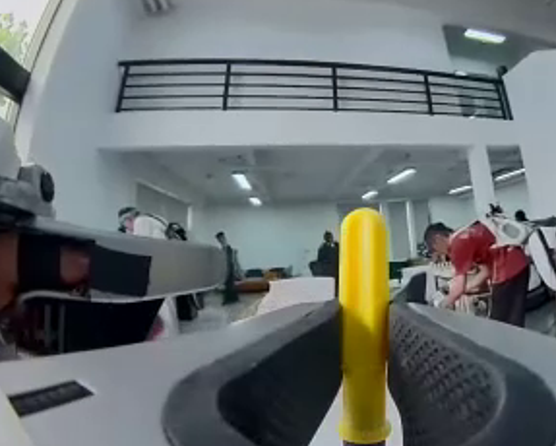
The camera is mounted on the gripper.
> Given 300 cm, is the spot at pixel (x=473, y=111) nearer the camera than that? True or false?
False.
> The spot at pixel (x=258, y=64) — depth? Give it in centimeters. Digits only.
379.1
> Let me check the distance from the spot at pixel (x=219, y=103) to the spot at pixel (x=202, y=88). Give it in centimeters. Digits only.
34.3
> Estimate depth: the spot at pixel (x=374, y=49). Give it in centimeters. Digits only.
375.9
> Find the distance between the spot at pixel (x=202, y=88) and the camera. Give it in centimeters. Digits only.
387.3
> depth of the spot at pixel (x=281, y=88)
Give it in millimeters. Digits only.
3812
